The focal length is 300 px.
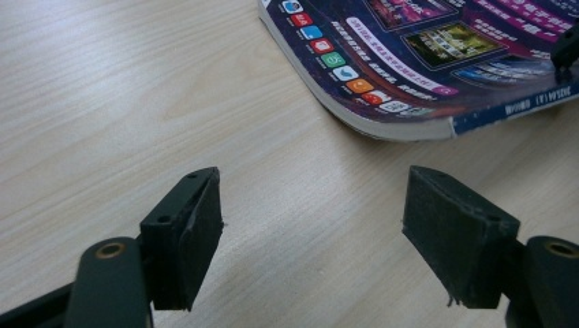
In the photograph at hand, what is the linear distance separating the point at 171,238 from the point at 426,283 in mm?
109

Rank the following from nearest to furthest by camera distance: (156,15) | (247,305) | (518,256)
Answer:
(518,256) < (247,305) < (156,15)

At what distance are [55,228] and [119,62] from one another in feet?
0.353

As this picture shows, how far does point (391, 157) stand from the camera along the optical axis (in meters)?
0.158

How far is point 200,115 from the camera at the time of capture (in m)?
0.166

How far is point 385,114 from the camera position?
15.8 cm

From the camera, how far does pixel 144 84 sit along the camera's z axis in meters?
0.176

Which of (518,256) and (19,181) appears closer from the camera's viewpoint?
(518,256)

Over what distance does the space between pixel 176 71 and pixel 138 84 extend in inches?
0.92

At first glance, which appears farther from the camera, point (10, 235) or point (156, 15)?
point (156, 15)

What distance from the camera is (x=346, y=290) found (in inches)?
4.81

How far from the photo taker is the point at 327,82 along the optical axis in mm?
178

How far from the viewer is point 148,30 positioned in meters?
0.202

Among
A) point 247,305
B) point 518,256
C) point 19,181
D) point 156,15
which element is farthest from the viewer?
point 156,15

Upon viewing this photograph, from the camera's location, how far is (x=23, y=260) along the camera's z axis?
12.0 centimetres

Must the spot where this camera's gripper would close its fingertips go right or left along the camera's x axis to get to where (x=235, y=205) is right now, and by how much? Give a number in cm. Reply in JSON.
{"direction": "left", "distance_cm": 3.5}

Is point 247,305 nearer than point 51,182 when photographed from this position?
Yes

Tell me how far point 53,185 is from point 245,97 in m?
0.104

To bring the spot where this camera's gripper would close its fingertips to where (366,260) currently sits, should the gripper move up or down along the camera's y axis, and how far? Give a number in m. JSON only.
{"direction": "down", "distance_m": 0.034}

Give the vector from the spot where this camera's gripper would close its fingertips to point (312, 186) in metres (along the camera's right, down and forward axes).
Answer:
(0.001, 0.004, 0.033)

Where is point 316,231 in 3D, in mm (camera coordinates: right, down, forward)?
(12, 31, 135)

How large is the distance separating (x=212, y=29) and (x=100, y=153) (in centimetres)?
11.4

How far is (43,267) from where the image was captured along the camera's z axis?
0.120 meters

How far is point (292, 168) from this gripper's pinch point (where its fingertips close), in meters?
0.039

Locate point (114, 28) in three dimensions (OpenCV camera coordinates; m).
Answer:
(-0.120, -0.093, 0.201)

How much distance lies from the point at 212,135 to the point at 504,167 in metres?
0.158

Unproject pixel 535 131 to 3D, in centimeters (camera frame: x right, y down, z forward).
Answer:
(14.5, -1.9, 17.3)
